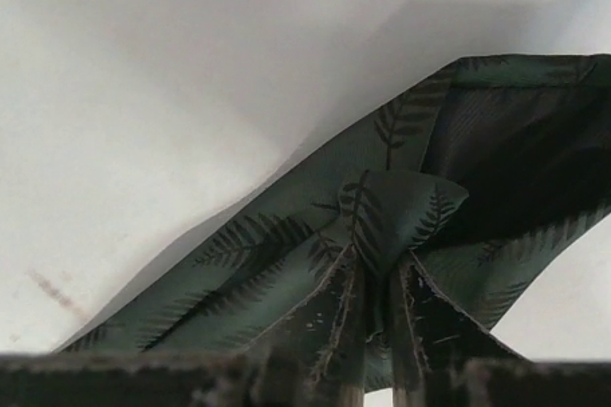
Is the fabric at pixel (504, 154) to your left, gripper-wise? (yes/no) No.
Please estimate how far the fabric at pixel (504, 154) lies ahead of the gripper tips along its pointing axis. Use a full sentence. The approach depth from the fingertips to the fabric at pixel (504, 154) is about 0.7 in.
